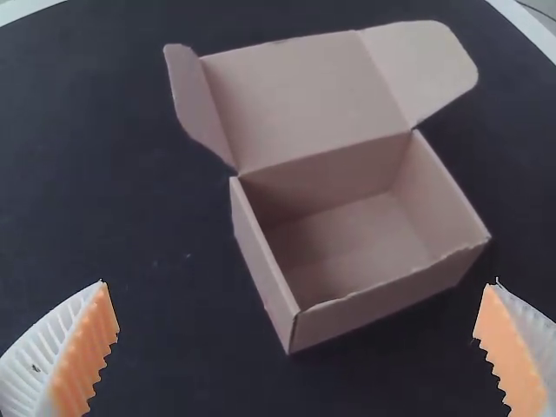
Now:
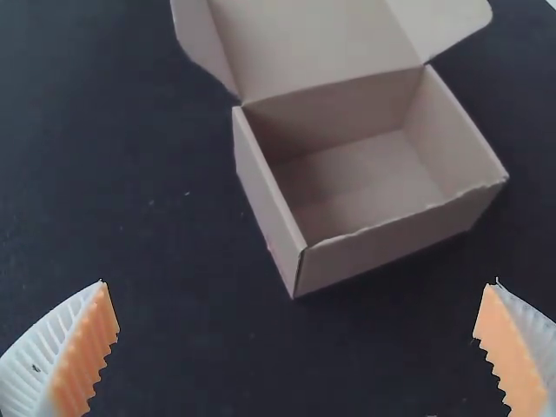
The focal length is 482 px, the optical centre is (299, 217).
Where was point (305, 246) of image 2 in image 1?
[298, 310]
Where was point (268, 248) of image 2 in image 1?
[265, 307]
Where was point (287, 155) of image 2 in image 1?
[281, 220]
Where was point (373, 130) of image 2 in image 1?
[363, 193]
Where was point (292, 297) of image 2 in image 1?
[287, 353]
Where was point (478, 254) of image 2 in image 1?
[464, 309]
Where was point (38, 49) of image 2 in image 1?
[40, 104]
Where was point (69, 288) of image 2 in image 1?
hidden
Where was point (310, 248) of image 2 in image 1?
[303, 313]
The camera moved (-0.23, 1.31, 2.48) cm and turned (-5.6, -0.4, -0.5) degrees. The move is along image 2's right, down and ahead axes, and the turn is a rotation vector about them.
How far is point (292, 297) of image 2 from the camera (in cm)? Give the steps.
Match in image 1: (287, 353)
Lens distortion: too large to triangulate
Estimated depth ≈ 36.3 cm
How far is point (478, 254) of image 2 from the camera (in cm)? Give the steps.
Match in image 1: (464, 309)
Lens distortion: too large to triangulate
Estimated depth ≈ 39.9 cm
